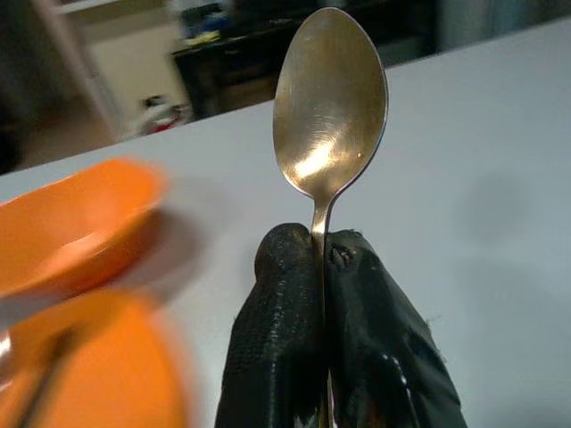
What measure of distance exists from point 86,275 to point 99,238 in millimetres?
78

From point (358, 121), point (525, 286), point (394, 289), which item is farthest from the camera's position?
point (525, 286)

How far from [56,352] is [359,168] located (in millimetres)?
230

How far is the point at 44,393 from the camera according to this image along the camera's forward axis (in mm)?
212

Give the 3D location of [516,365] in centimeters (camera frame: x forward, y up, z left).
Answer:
(17.8, -7.4, -11.2)

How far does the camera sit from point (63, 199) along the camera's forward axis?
1.137 feet

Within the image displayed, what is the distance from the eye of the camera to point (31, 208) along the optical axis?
1.099 ft

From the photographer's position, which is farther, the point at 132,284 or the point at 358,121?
the point at 132,284

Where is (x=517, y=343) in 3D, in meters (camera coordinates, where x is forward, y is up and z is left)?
(0.186, -0.067, -0.118)

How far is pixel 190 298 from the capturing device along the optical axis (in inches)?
10.35

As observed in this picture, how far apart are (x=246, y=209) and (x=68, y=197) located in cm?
17.2

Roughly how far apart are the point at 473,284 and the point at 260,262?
7.21 inches

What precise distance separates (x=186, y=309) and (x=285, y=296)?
0.674 ft

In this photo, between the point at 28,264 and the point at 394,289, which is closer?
the point at 394,289

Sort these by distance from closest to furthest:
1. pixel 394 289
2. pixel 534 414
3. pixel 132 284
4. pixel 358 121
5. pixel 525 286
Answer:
pixel 394 289
pixel 358 121
pixel 534 414
pixel 525 286
pixel 132 284

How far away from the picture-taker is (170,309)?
258 millimetres

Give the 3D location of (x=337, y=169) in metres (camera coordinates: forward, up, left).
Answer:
(0.115, 0.014, -0.016)

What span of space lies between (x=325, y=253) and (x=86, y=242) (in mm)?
316

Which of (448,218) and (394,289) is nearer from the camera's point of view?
(394,289)

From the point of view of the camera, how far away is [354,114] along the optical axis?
0.375 feet

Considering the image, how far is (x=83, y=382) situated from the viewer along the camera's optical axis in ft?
0.692

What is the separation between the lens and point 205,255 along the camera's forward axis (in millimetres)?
300

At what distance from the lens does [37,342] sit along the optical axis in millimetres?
239
